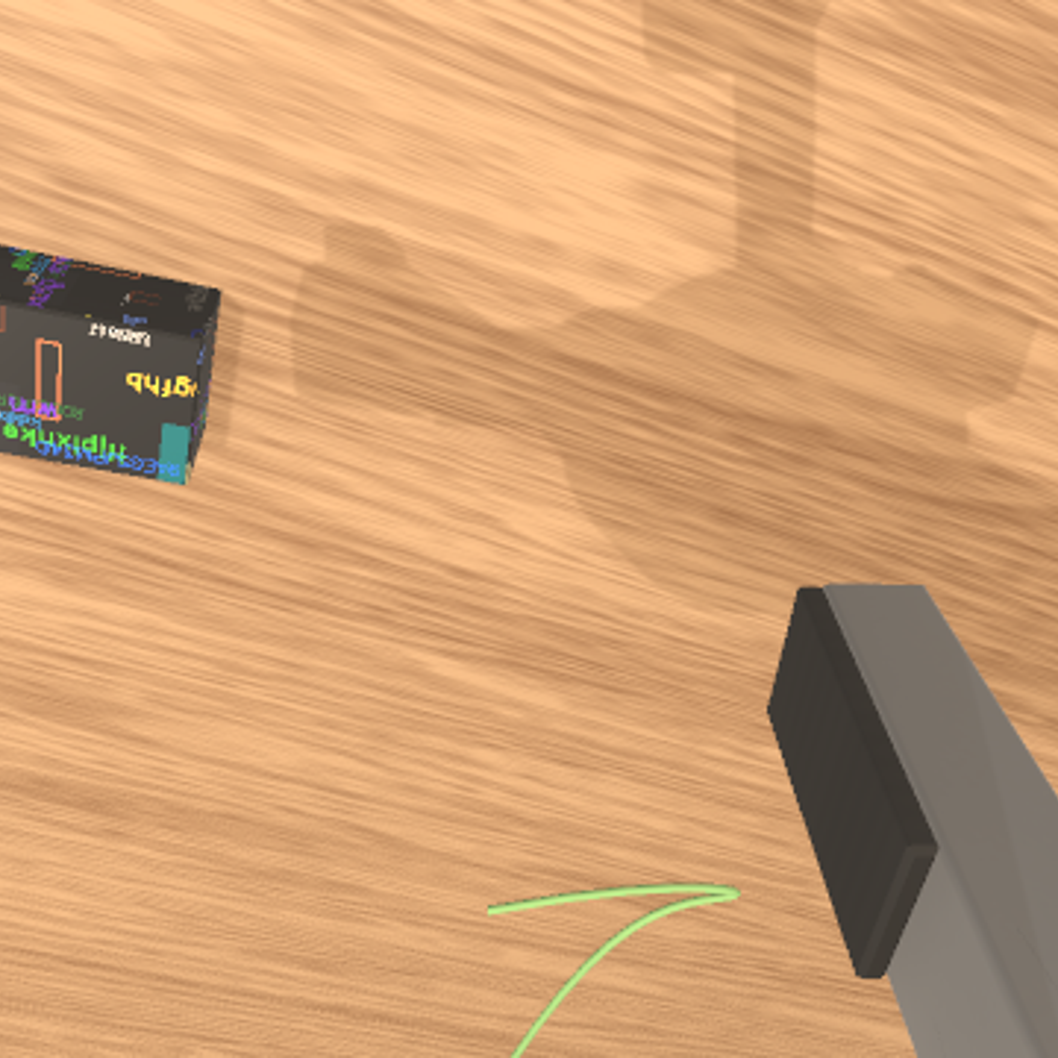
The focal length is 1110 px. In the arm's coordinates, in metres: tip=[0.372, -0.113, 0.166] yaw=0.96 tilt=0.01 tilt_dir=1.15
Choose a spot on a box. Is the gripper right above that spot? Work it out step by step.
Box: at (60, 360)
Spot straight below the gripper: (394, 109)
Offset right in the image ≈ -0.074 m
Offset up in the image ≈ -0.047 m
Image right, in the arm's axes = (cos(yaw), sin(yaw)) = (cos(0.96), sin(0.96)) = (0.574, 0.819)
Image up, in the arm's axes = (-sin(yaw), cos(yaw)) = (-0.819, 0.574)
Move = offset right × image right + offset up × image up = -0.074 × (0.574, 0.819) + (-0.047) × (-0.819, 0.574) = (-0.004, -0.088) m
New position = tip + move = (0.372, -0.113) + (-0.004, -0.088) = (0.368, -0.201) m
Length of the move = √((-0.004)² + (-0.088)²) = 0.088 m
Lined up (within 0.02 m)? 0.088 ≥ 0.02, so no
